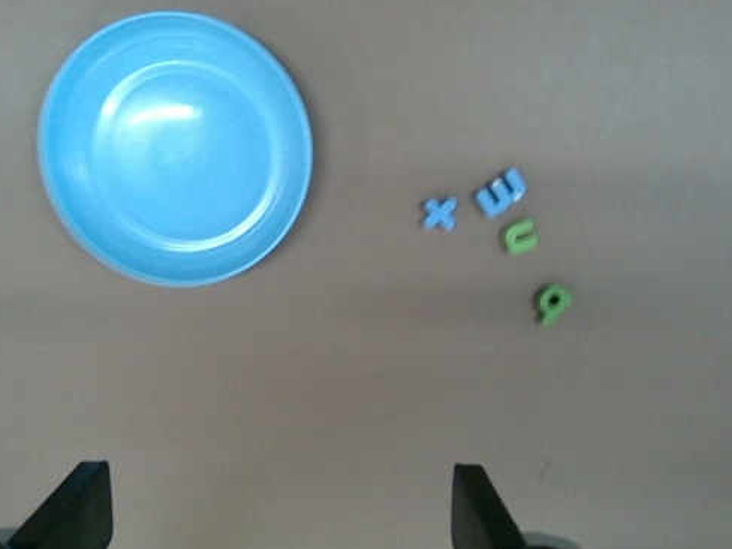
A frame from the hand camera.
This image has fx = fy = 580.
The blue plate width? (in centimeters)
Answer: 19.8
